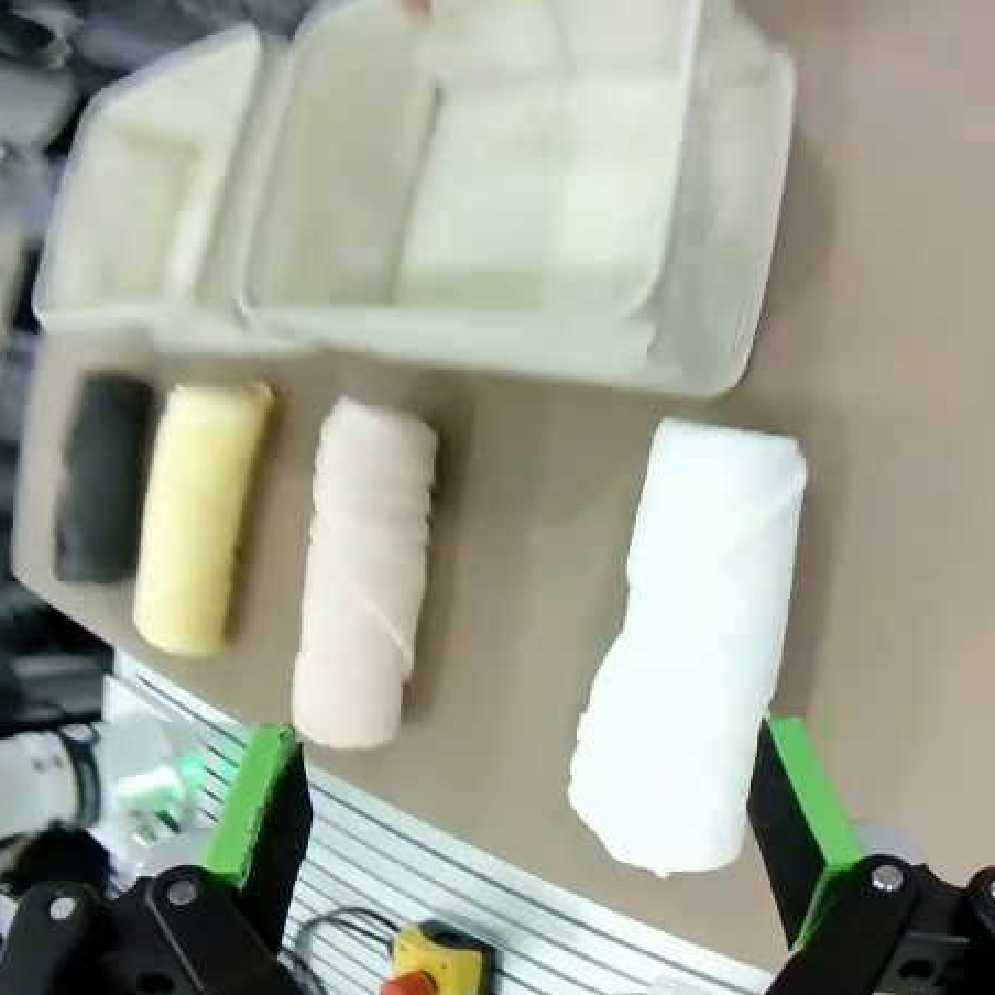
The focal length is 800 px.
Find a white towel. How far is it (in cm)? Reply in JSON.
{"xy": [696, 639], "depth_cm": 35.2}
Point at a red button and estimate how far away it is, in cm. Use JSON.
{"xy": [414, 982], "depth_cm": 62.1}
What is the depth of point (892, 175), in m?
0.364
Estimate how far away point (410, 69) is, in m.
0.489
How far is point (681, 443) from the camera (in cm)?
35.9
